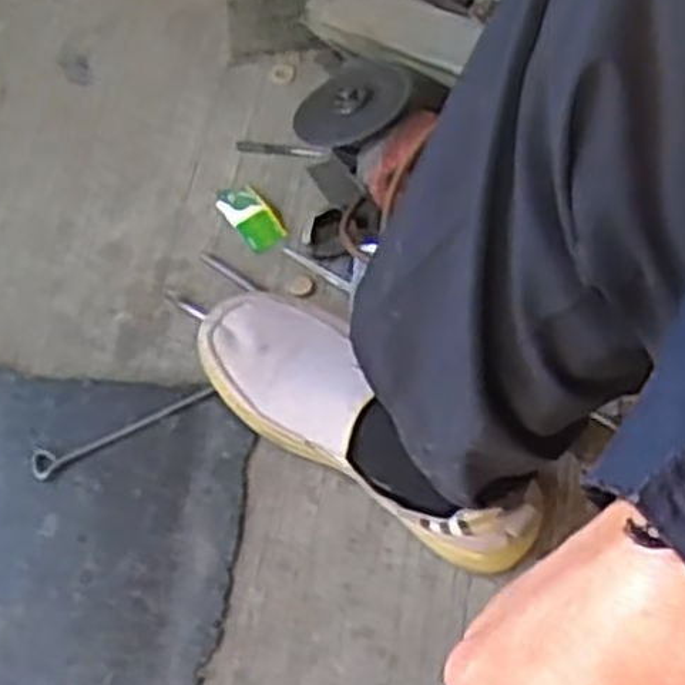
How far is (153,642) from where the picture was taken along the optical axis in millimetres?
674

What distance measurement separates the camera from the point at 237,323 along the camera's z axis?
0.697 m

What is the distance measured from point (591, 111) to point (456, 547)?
0.386m

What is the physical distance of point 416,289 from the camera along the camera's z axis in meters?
0.552

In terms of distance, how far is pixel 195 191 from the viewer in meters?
0.806

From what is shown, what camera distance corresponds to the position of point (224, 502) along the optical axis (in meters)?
0.711

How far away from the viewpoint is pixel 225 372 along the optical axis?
69.1 cm

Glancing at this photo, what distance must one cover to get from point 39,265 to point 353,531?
31.4cm

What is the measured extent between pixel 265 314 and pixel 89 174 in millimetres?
221

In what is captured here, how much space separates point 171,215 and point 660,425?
0.569 meters

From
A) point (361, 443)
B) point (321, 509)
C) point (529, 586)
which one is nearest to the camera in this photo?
point (529, 586)

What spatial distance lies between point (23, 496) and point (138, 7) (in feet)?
1.341

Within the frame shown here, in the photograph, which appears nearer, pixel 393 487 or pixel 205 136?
pixel 393 487

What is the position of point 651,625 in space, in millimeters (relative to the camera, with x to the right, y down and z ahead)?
(80, 74, 276)

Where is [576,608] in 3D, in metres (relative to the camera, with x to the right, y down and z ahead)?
(0.063, 0.073, 0.289)

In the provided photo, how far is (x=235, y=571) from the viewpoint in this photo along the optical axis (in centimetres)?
69.6

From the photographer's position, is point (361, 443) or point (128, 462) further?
point (128, 462)

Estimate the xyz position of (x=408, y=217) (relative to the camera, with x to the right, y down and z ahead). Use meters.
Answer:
(0.034, -0.066, 0.551)

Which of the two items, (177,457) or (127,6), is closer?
(177,457)

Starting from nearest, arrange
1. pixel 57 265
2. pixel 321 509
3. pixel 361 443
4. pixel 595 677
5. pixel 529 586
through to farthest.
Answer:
pixel 595 677 < pixel 529 586 < pixel 361 443 < pixel 321 509 < pixel 57 265

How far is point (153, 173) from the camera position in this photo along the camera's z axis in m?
0.815

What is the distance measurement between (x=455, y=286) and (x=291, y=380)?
7.11 inches

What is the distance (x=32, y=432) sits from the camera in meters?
0.725
